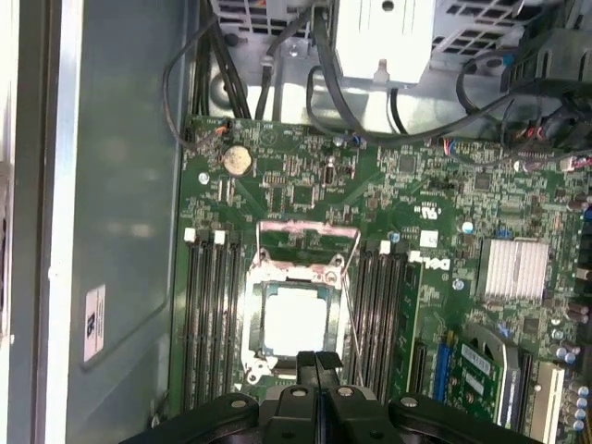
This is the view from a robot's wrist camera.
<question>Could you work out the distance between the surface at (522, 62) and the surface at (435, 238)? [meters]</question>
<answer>0.125 meters</answer>
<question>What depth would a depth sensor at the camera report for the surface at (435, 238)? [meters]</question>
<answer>0.275 meters</answer>
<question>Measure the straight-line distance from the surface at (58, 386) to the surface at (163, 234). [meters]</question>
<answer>0.134 meters</answer>
